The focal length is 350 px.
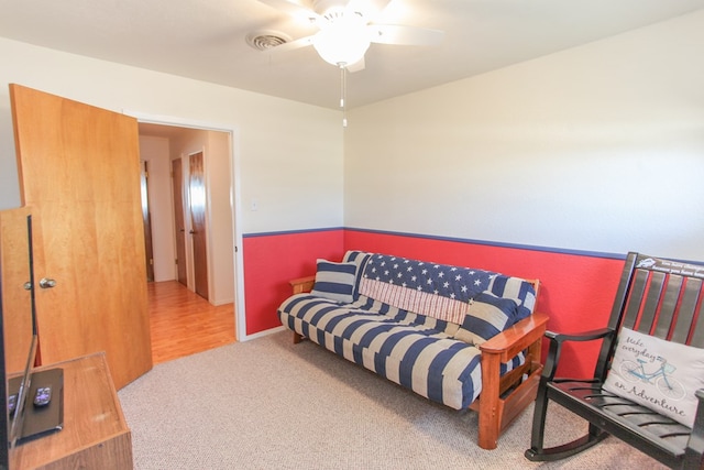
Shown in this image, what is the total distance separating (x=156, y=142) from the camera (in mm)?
5180

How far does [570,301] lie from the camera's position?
2.33m

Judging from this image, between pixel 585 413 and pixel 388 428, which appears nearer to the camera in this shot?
pixel 585 413

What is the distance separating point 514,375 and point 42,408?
2.28 metres

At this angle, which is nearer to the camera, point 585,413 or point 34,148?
point 585,413

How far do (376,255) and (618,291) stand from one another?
1.81 metres

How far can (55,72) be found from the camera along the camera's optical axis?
224 centimetres

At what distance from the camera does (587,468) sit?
1720 millimetres

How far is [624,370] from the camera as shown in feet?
5.76

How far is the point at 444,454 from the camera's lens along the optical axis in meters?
1.83

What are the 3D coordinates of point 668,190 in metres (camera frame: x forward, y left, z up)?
(1.94, -1.76, 0.25)

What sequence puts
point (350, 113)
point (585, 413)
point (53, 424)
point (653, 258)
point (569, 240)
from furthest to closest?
point (350, 113) → point (569, 240) → point (653, 258) → point (585, 413) → point (53, 424)

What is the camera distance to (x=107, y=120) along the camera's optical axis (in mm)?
2277

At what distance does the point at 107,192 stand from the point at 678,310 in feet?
11.0

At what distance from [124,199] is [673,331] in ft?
10.9

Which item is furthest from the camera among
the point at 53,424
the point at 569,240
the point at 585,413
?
the point at 569,240

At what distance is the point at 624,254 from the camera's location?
2.10 m

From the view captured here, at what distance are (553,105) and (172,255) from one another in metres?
5.38

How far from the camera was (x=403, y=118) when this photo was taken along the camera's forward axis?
10.7 ft

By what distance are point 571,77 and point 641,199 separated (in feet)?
2.86

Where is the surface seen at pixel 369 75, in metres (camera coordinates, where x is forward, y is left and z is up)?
(2.67, -0.13, 1.22)

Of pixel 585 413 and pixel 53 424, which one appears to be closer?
pixel 53 424

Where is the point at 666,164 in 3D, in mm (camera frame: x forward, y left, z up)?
(1941, -1752, 393)
